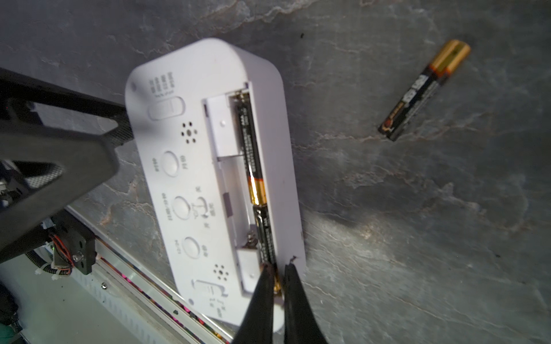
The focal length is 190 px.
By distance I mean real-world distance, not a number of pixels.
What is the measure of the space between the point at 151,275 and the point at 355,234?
0.760 ft

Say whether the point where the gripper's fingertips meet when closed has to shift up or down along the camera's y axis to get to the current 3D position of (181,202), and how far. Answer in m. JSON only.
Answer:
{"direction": "up", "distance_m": 0.034}

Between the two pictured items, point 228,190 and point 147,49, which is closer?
point 228,190

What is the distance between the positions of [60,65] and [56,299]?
39.2cm

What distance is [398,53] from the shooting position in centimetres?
9.2

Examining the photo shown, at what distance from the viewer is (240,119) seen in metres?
0.084

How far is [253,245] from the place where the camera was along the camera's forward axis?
0.099 meters

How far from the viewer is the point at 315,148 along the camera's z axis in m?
0.117

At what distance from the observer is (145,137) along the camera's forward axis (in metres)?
0.099

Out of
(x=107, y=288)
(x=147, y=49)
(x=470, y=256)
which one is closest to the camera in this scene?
(x=470, y=256)

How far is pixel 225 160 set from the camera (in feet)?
0.305

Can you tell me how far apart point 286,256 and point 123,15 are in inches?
7.86

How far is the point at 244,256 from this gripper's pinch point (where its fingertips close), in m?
0.019

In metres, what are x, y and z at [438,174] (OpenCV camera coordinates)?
(0.081, 0.003, 0.097)

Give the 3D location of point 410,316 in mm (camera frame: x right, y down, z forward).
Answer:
(82, 87, 120)

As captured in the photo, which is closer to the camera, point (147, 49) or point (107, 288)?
point (147, 49)

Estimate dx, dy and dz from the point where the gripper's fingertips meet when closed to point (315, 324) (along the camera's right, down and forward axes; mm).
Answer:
(12, -2, -30)

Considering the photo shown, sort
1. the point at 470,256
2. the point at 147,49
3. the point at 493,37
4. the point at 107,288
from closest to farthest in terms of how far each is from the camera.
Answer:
1. the point at 493,37
2. the point at 470,256
3. the point at 147,49
4. the point at 107,288

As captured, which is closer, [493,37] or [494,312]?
[493,37]

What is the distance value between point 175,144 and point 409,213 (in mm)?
127

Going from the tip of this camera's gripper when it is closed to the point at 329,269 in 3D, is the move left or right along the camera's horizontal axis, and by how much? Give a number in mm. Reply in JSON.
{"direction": "right", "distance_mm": 35}

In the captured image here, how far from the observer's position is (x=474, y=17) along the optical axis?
80 mm

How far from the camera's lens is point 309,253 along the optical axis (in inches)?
5.33

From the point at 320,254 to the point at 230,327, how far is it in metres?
0.133

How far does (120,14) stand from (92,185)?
0.467 feet

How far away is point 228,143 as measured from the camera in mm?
86

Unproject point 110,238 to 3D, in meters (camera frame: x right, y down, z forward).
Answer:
(-0.204, 0.081, 0.236)
